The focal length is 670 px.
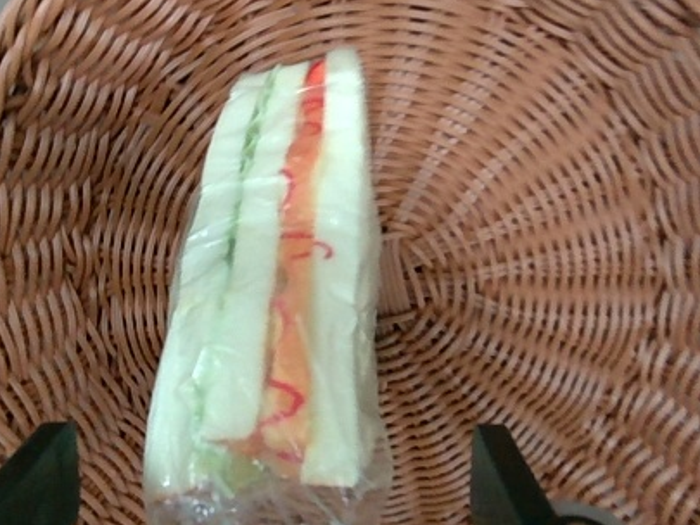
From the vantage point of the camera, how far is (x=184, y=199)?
0.26m

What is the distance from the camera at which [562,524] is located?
11.1cm

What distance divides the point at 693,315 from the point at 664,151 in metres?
0.06

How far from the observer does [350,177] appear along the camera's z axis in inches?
7.53

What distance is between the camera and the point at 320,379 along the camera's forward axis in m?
0.16

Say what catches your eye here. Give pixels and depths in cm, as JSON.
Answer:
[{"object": "basket", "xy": [602, 142], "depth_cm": 24.5}, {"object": "sandwich", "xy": [273, 315], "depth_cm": 16.5}]

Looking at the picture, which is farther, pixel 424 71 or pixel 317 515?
pixel 424 71

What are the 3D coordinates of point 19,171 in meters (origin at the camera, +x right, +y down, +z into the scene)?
(-0.115, -0.032, 0.228)

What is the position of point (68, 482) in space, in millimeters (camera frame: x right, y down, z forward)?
(-61, 48, 146)

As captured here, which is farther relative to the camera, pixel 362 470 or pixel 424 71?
pixel 424 71

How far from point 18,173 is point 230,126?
79 millimetres

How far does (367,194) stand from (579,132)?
0.321 feet

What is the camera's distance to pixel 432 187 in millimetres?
251

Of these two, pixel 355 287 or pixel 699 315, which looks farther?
pixel 699 315

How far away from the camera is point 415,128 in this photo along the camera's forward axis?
0.25 metres

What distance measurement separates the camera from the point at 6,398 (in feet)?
0.78

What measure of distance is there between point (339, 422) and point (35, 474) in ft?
0.21

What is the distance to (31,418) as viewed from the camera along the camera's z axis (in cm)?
24.5
